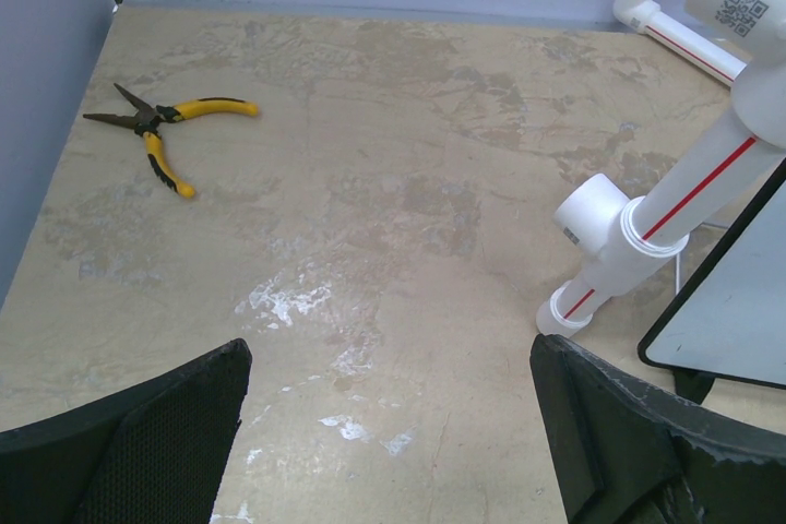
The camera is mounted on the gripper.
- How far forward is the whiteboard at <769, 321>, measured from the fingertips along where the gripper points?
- 10.1 centimetres.
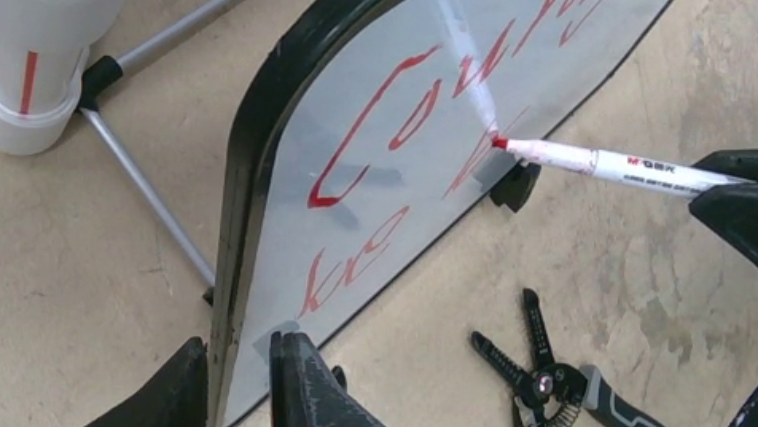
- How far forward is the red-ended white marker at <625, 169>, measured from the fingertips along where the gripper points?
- 8.3 centimetres.
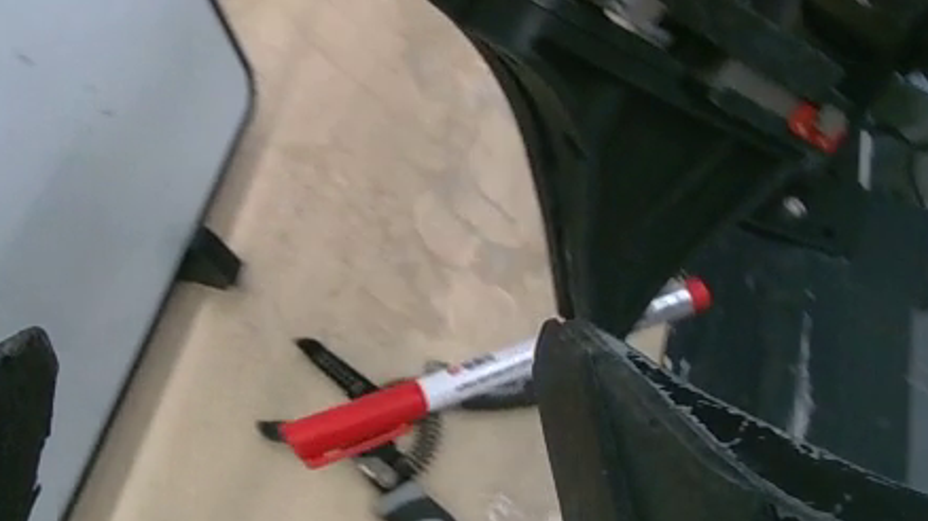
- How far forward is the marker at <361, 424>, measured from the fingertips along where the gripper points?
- 3.9 centimetres.
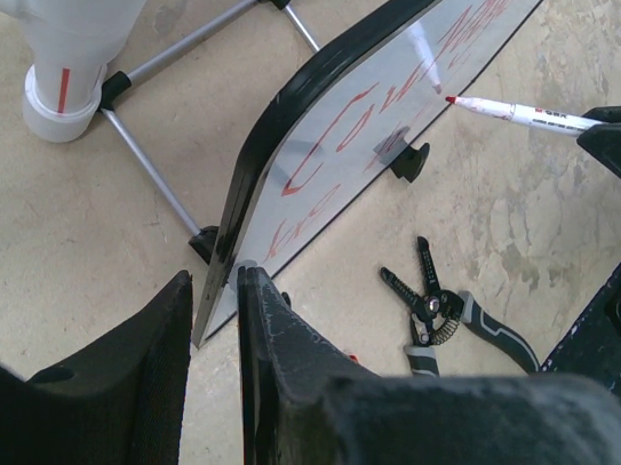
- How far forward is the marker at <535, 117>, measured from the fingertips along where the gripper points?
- 11.1 centimetres.
